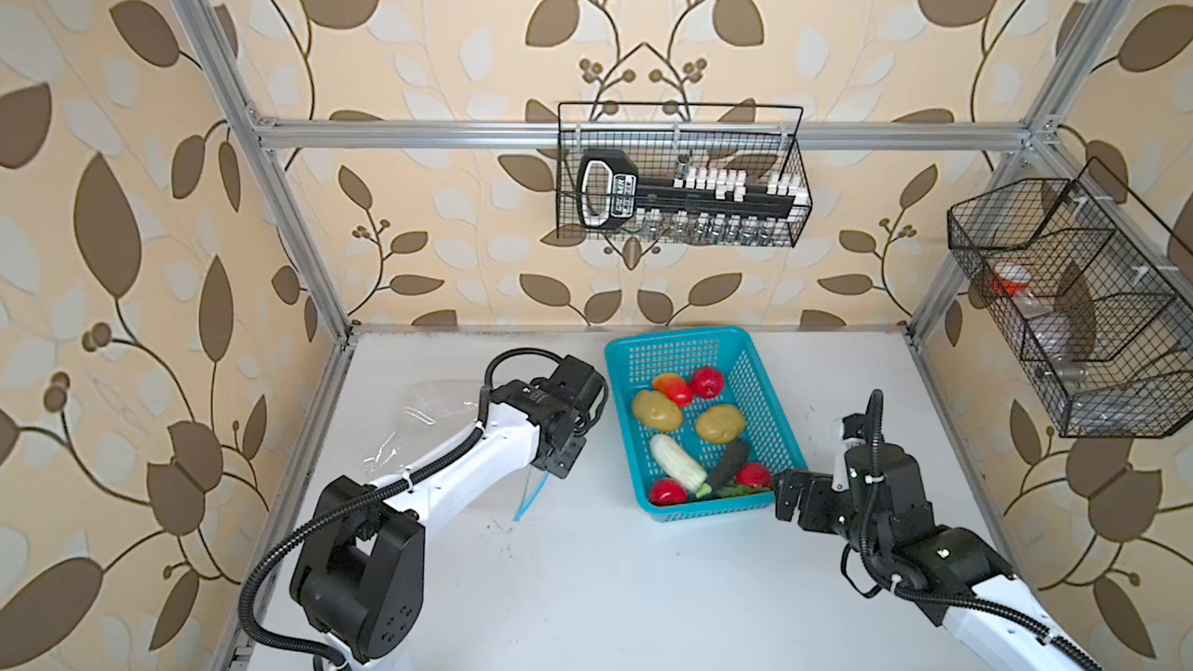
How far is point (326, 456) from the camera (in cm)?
105.8
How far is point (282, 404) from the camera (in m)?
1.017
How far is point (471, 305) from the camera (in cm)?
121.6
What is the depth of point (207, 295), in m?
0.850
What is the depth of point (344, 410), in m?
1.122
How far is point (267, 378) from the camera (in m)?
1.009
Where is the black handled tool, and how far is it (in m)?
(611, 189), 0.847 m
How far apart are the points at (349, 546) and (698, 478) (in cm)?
57.0
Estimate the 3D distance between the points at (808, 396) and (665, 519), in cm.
38.5
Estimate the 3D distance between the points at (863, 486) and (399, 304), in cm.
93.9
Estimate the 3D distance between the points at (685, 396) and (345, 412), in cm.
62.5
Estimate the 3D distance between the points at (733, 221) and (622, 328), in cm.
42.0
